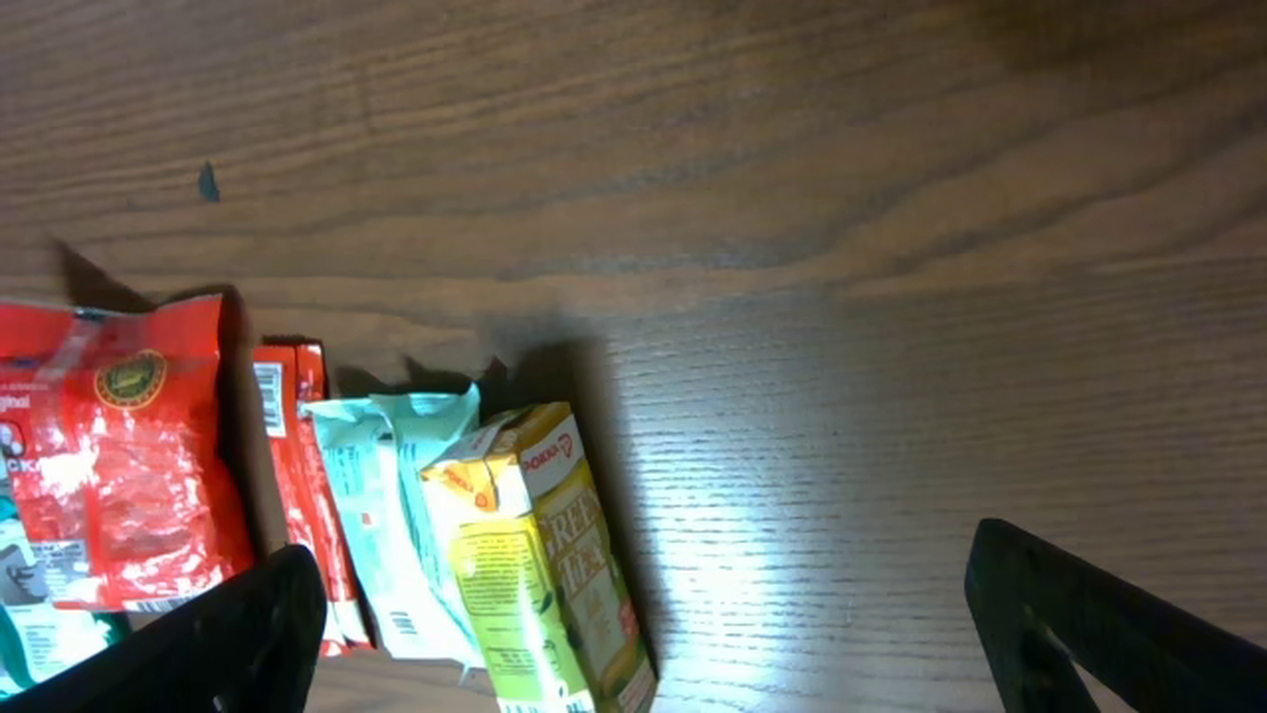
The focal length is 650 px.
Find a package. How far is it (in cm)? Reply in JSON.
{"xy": [521, 525], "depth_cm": 21.0}
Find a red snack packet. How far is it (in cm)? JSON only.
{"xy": [288, 367], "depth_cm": 28.1}
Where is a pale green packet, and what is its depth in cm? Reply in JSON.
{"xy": [385, 434], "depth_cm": 25.3}
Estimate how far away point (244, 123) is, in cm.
26.5
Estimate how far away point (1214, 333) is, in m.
0.19
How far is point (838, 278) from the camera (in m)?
0.22
